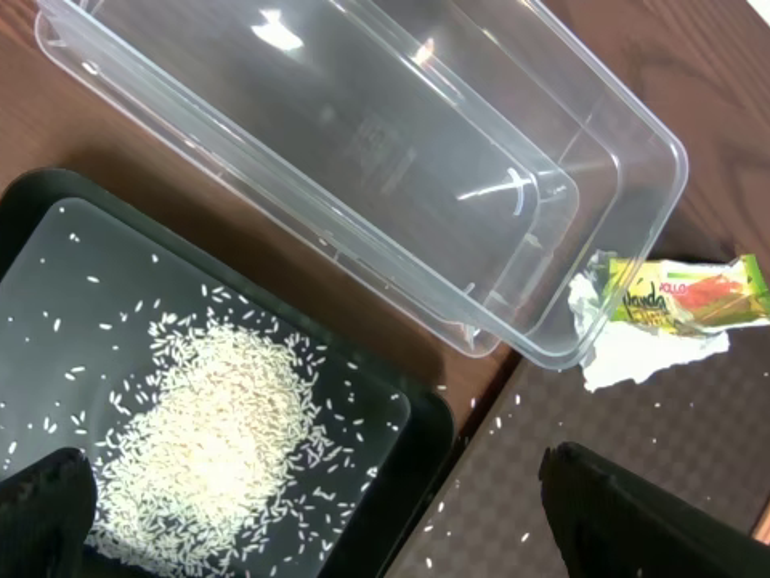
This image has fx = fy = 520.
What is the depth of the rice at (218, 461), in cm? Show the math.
True size ≈ 9.8 cm
Endpoints: (133, 421), (280, 491)
Size in pixels = √((280 − 133)² + (491 − 421)²) = 163 px
Distance from the camera = focal length × true size / size in pixels = 520 × 9.8 / 163 = 31.3 cm
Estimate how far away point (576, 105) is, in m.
0.268
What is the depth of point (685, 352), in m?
0.359
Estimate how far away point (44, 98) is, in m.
0.277
